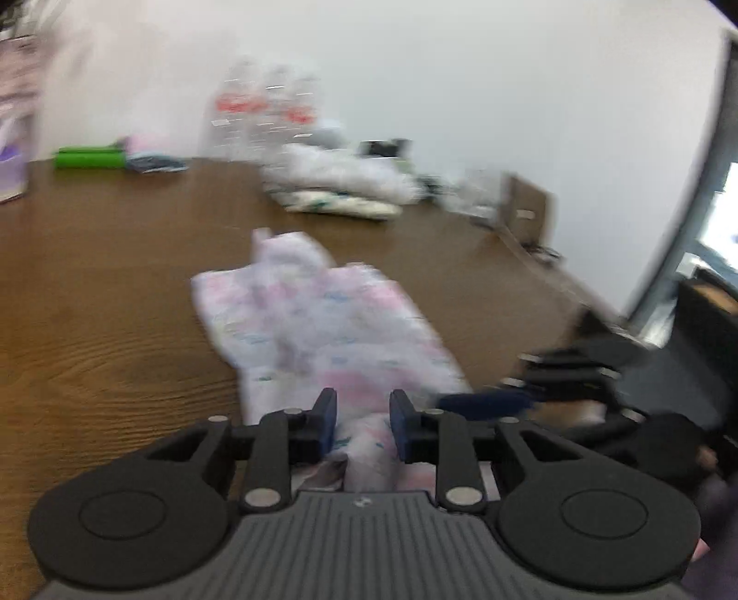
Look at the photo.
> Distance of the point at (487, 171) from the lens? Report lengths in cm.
The depth is 102.2 cm.
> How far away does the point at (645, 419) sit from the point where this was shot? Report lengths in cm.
12.5 cm.
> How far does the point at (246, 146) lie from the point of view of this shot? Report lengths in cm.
Estimated at 62.6 cm.
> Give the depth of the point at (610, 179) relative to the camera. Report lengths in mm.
It's 1016 mm away.
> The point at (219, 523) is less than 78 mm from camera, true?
yes
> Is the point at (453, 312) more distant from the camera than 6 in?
yes
